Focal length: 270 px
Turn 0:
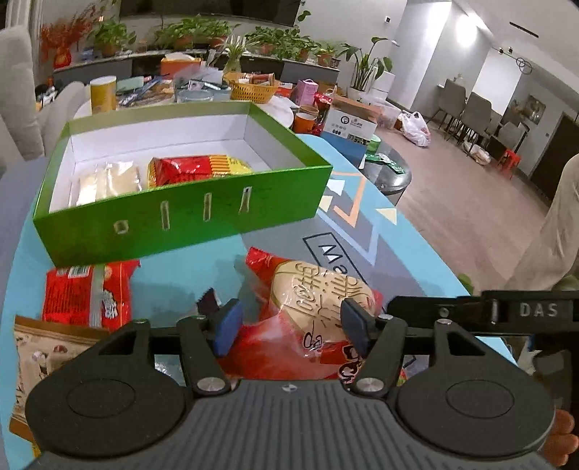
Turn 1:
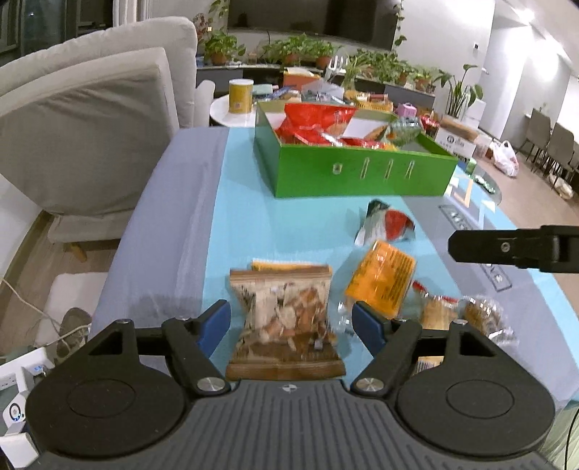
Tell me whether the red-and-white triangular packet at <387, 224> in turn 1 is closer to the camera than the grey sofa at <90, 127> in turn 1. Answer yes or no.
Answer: yes
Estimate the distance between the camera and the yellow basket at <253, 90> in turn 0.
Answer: around 31.7 inches
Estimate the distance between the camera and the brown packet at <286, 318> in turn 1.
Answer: around 6.7 inches
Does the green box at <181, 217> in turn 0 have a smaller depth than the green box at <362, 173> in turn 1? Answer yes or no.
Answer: yes
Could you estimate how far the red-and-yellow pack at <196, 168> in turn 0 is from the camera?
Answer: around 9.2 inches
